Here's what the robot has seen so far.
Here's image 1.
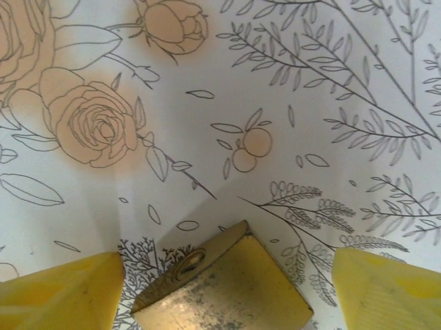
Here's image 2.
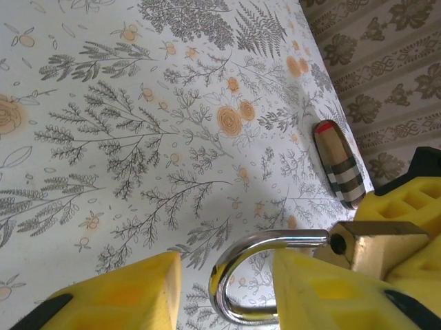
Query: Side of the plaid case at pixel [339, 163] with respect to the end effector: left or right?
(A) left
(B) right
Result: (B)
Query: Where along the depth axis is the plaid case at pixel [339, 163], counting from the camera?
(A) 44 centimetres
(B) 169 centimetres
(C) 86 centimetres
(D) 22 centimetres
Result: (A)
